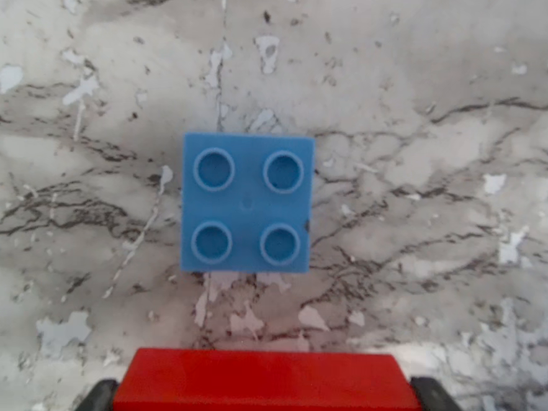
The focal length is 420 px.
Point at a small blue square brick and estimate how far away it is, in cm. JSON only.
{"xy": [246, 176], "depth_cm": 10.0}
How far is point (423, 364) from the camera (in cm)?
12.8
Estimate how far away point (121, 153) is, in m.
0.12
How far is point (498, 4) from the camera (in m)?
0.12
